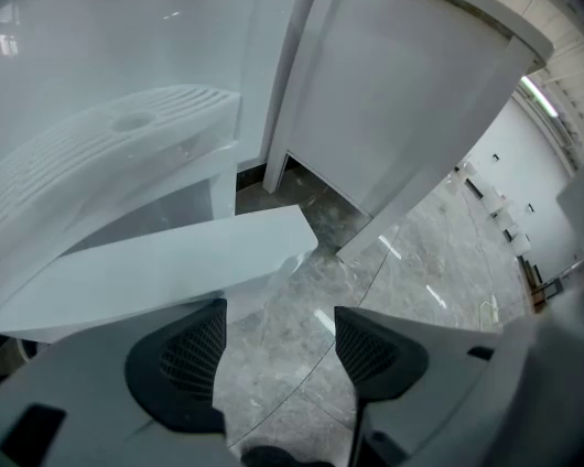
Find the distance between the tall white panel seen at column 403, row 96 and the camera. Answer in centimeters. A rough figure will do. 25
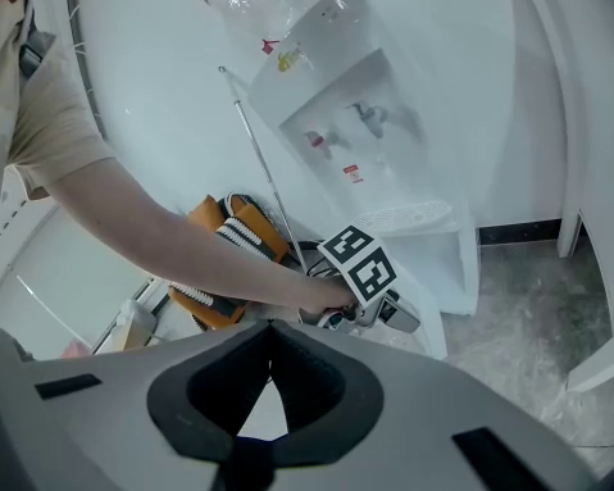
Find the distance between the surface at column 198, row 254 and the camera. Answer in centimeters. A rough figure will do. 20
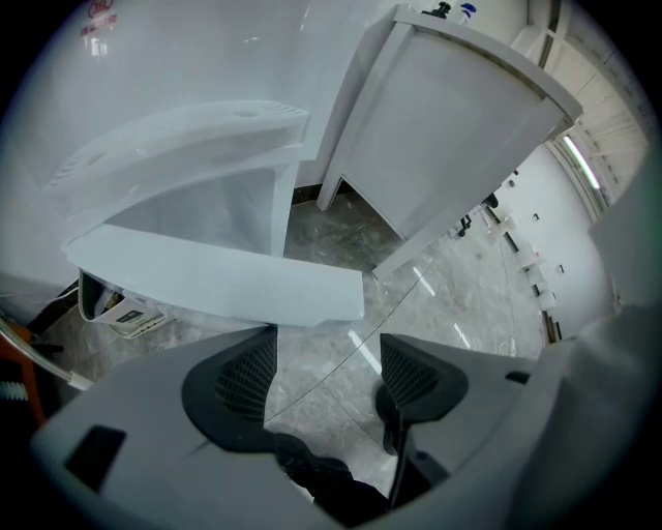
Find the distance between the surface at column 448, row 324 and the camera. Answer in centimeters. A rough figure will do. 66
